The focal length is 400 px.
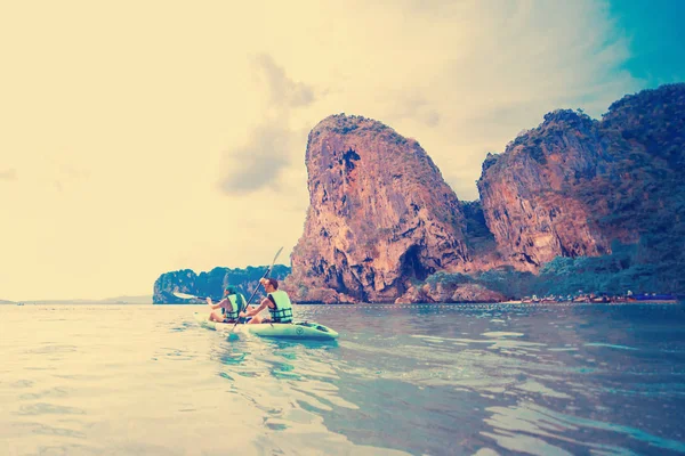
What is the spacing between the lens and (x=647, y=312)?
118 ft

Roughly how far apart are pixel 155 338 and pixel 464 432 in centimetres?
1888

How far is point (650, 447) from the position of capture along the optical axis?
4.47 metres

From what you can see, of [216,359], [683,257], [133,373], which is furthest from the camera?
[683,257]

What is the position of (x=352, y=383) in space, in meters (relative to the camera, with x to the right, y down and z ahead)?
(0.21, 3.32, 8.45)

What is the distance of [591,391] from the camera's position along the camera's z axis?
7.11 metres

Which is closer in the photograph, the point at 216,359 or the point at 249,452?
the point at 249,452

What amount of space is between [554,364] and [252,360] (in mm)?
8438

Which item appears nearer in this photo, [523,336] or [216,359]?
[216,359]

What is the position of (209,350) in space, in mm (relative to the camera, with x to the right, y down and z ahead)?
(-4949, 4567, 14766)

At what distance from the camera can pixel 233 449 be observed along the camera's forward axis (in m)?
4.89

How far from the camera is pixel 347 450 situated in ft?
15.5

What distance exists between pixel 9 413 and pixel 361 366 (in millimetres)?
7231

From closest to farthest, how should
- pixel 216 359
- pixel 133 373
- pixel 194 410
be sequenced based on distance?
pixel 194 410, pixel 133 373, pixel 216 359

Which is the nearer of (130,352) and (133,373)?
(133,373)

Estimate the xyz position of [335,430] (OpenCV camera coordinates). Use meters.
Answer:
(-0.10, 2.80, 5.48)

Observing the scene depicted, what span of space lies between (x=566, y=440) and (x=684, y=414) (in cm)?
236

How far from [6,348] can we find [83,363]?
7.53 meters

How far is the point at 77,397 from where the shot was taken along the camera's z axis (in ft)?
25.5

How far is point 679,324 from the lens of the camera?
22344 millimetres

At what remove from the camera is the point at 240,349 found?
15.1 metres

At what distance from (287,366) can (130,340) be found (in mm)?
11998

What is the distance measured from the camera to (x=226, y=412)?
6.57 meters
